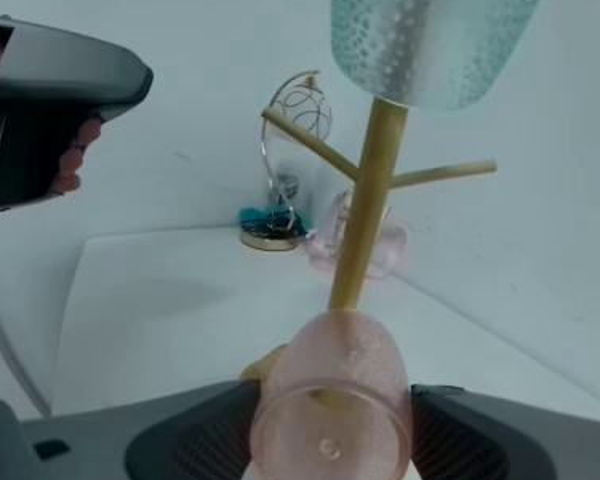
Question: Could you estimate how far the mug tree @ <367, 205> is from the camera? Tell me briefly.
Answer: Roughly 0.137 meters.

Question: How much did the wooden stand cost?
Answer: The photo can't tell us what the wooden stand cost.

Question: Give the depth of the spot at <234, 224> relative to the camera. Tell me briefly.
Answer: The depth is 0.672 meters.

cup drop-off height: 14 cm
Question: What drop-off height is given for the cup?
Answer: 14 cm

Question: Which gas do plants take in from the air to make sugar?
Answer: Carbon dioxide

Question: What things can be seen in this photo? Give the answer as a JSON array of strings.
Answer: ["pink translucent cup", "wooden stand with branches", "teal translucent cup", "curved metal stand with a hanging wire ornament", "pink translucent object in the background", "white table", "gripper fingers", "dark handheld device", "person's fingers"]

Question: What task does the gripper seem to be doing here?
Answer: Handling cups at a wooden rack

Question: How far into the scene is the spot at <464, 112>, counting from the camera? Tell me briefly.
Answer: The depth is 0.379 meters.

